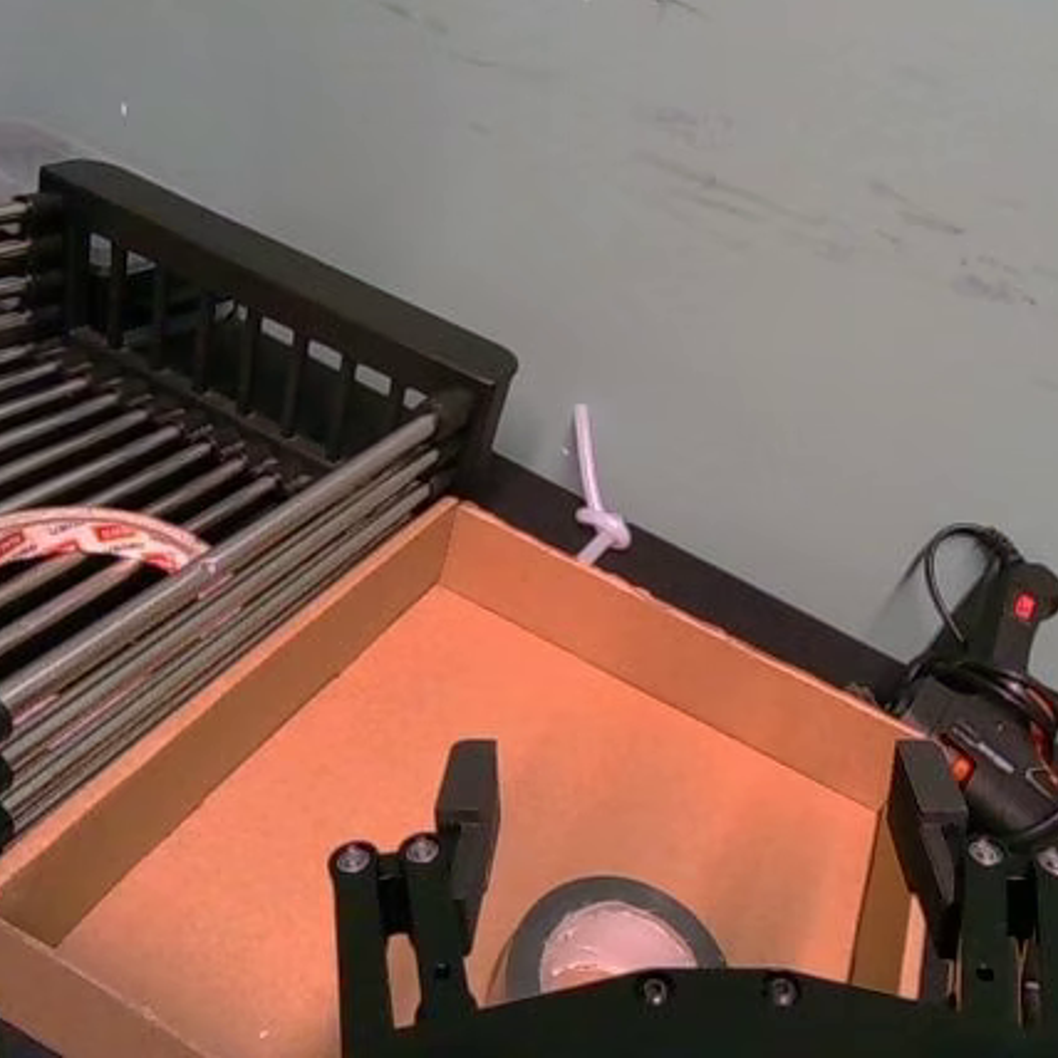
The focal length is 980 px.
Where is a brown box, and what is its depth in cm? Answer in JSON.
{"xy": [152, 922], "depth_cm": 24.3}
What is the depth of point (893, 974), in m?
0.260
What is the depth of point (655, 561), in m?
0.449
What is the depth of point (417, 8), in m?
0.424
